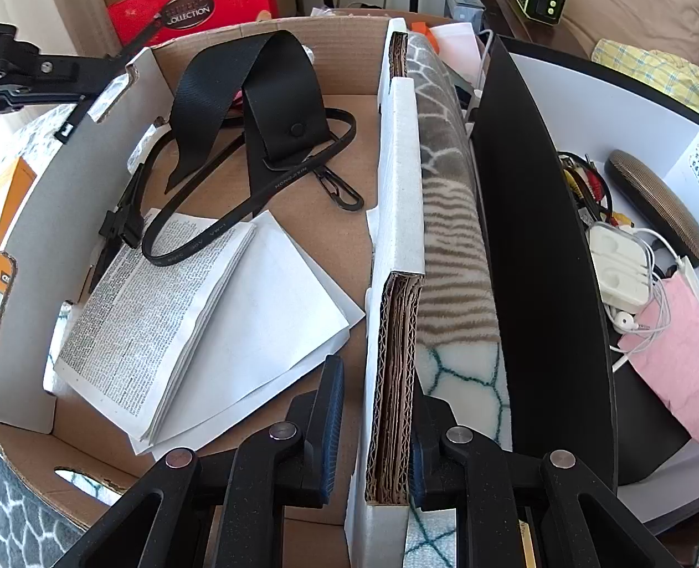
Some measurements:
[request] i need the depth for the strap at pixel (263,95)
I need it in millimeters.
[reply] 160 millimetres
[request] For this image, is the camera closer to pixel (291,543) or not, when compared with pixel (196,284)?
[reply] yep
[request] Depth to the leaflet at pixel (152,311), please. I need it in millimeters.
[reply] 129 millimetres
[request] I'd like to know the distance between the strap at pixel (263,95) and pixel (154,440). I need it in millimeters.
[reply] 172 millimetres
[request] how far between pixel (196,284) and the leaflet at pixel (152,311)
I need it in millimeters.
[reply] 24 millimetres
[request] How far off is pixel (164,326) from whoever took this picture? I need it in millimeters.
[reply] 124 millimetres
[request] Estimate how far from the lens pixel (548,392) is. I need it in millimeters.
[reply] 132 millimetres
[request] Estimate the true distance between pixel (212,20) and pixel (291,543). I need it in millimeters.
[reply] 732 millimetres
